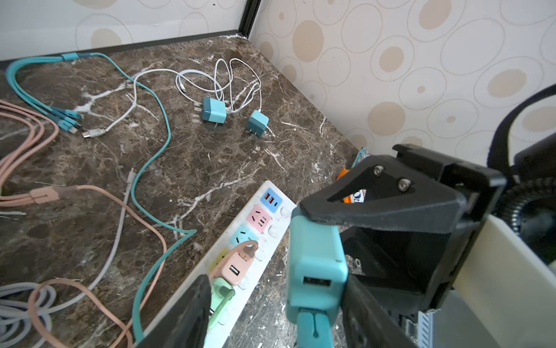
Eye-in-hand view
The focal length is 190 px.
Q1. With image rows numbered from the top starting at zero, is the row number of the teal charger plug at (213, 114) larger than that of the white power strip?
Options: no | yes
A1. no

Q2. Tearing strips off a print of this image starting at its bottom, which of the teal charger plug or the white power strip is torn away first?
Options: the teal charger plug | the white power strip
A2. the white power strip

